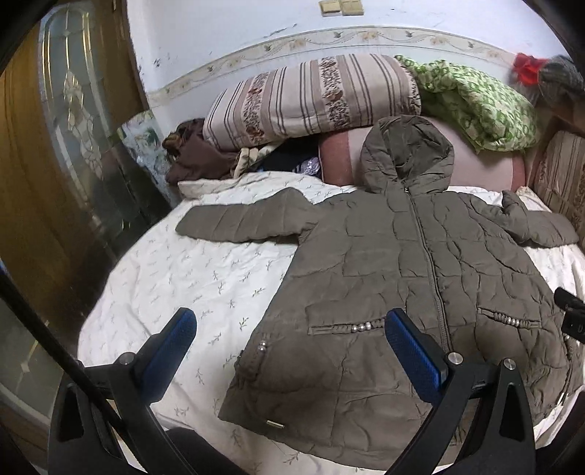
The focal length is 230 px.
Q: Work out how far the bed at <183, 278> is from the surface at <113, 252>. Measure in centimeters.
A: 64.2 centimeters
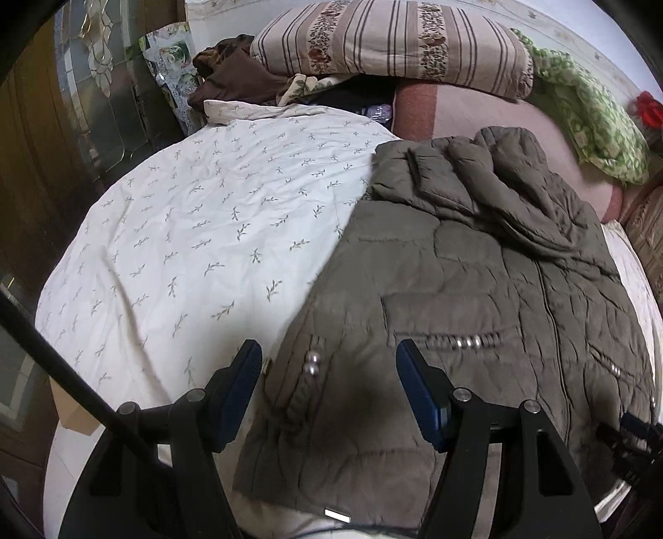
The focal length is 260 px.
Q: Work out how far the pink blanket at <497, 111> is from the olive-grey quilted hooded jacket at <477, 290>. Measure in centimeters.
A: 54.6 centimeters
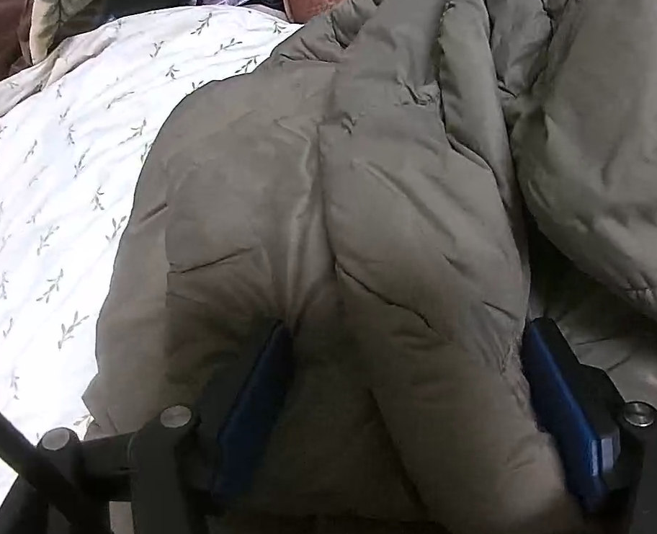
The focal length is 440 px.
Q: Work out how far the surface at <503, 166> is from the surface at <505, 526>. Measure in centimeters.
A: 8.6 centimeters
